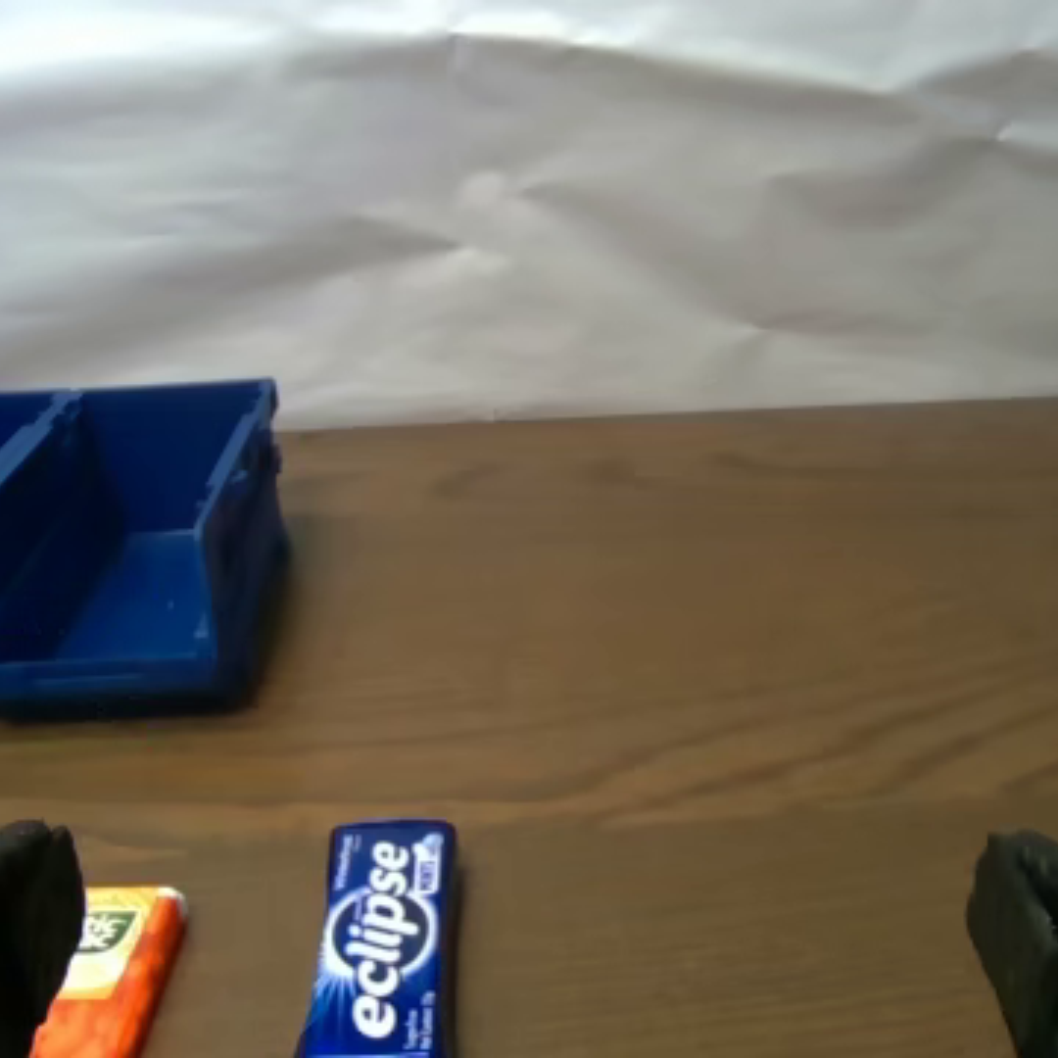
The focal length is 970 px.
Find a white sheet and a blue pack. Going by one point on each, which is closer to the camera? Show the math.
White sheet: pixel (571, 207), depth: about 56.1 cm
Blue pack: pixel (380, 936), depth: about 26.3 cm
Compare the depths: 26.3 < 56.1
Closer to the camera: blue pack
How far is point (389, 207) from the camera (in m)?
0.552
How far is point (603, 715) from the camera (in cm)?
37.7
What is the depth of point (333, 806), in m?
0.337
